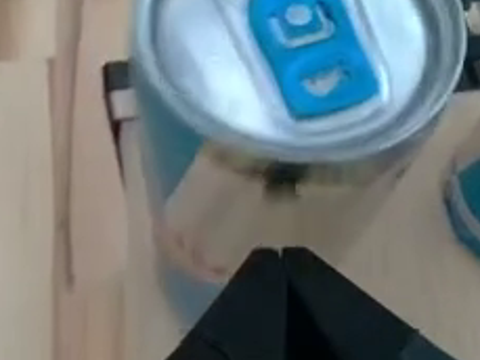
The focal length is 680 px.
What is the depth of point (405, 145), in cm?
9.9
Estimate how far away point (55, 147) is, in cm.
40.5
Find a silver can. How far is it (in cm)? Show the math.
Location: (300, 45)
Endpoints: (141, 117), (457, 76)
Apparent size = √((457 − 141)² + (117 − 76)²) = 319 px
True size ≈ 4.9 cm
Depth = focal length × true size ÷ apparent size = 680 × 4.9 ÷ 319 = 10.4 cm
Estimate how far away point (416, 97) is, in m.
0.101
